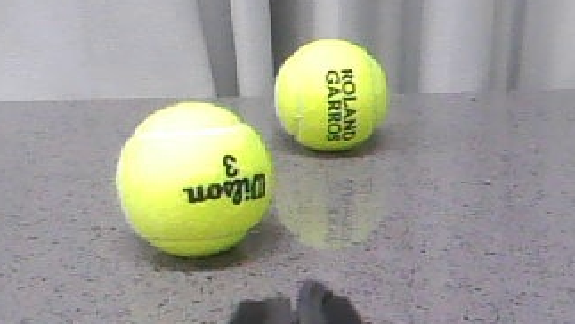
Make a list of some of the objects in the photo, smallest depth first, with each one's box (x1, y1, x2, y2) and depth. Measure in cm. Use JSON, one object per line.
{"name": "yellow tennis ball", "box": [116, 101, 272, 256], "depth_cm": 35.8}
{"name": "yellow tennis ball", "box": [274, 39, 388, 151], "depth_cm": 49.8}

